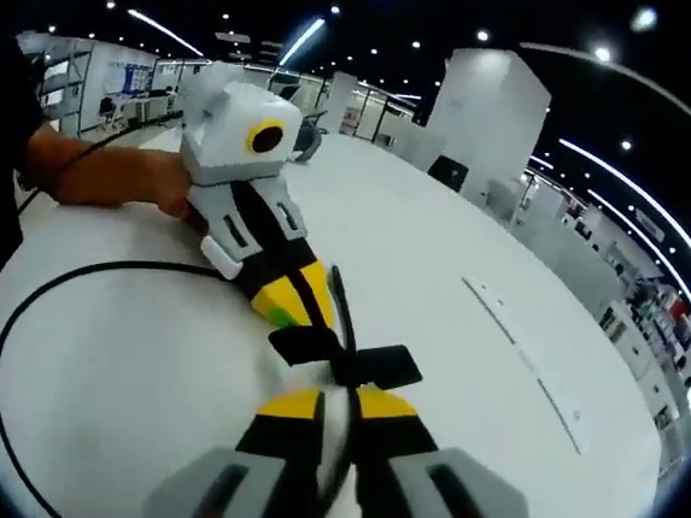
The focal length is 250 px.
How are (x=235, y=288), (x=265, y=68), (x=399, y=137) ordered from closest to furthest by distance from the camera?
(x=235, y=288), (x=399, y=137), (x=265, y=68)

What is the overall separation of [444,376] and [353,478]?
11.1cm

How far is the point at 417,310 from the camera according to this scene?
0.237 meters

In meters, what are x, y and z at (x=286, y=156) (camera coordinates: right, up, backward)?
(-0.043, 0.077, -0.172)

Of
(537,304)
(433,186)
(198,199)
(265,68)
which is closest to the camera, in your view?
(198,199)

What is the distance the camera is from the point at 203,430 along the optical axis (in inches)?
3.55

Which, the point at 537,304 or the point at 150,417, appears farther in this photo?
the point at 537,304

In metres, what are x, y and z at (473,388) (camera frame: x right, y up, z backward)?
(0.107, -0.106, -0.170)

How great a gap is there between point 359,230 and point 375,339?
0.185m

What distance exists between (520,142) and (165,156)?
3381mm

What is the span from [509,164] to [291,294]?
10.708 ft

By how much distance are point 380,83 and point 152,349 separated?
22.107ft

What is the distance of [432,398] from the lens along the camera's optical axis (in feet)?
0.506

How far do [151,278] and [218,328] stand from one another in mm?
76

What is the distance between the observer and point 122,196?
188 mm

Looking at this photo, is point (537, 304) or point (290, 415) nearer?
point (290, 415)

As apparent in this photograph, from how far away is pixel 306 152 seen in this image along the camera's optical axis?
53.9 centimetres

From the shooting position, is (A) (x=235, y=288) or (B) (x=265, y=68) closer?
(A) (x=235, y=288)

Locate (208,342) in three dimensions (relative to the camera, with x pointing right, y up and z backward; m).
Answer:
(-0.086, -0.052, -0.135)

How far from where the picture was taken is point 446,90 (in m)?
2.455

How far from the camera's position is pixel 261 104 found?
122mm

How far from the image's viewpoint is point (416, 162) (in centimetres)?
141.3

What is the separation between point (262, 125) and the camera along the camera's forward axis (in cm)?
13.1
